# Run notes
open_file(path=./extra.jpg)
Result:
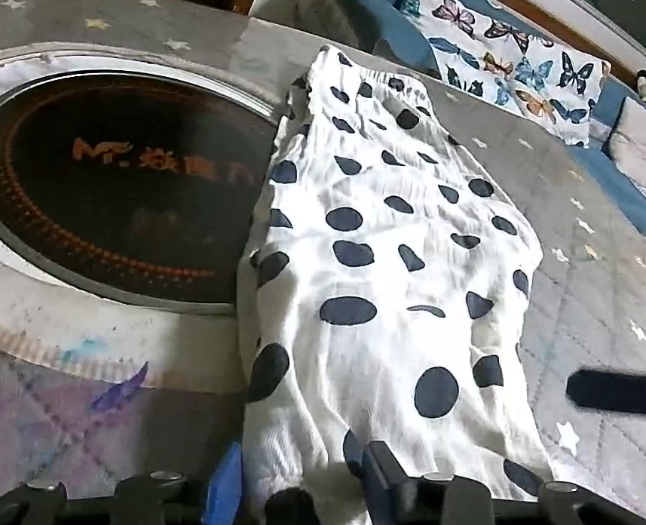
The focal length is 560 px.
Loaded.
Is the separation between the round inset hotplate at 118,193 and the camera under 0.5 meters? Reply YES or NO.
YES.
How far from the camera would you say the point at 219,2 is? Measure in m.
About 2.290 meters.
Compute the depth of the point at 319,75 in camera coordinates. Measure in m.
About 0.469 meters.
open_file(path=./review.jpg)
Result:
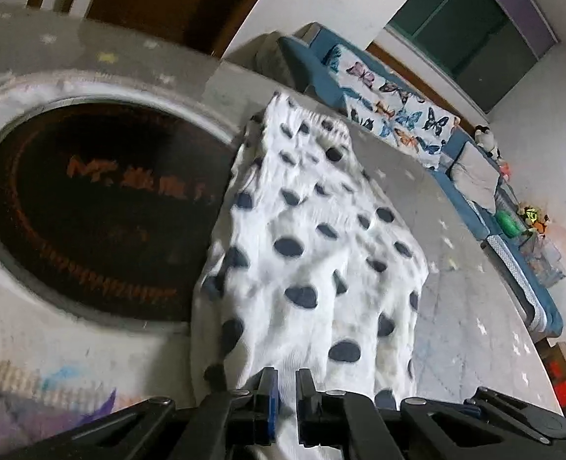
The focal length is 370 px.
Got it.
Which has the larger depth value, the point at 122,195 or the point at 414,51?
The point at 414,51.
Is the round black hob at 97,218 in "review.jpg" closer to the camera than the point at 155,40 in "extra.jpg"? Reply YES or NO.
YES.
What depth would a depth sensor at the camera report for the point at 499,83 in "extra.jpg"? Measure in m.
About 2.192 meters.
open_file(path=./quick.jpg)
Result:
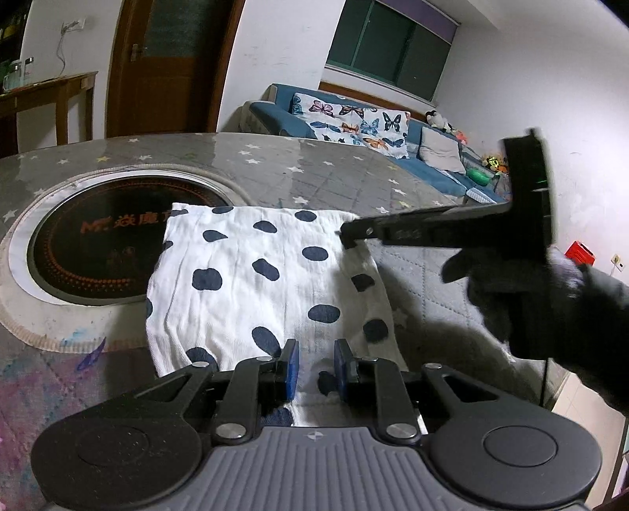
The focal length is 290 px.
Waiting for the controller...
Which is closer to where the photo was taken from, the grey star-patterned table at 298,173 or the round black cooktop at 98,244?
The round black cooktop.
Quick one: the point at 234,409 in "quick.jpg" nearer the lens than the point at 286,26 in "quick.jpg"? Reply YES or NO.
YES.
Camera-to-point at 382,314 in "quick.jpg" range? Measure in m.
About 0.201 meters.
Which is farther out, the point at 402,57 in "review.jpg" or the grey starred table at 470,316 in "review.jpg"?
The point at 402,57 in "review.jpg".
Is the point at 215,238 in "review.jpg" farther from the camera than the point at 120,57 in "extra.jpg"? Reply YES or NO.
NO.
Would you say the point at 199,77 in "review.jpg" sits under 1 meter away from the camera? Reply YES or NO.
YES.
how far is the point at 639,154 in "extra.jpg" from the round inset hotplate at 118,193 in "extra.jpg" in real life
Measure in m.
About 3.093 meters.
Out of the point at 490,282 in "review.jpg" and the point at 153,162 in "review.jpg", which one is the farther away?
The point at 490,282 in "review.jpg".
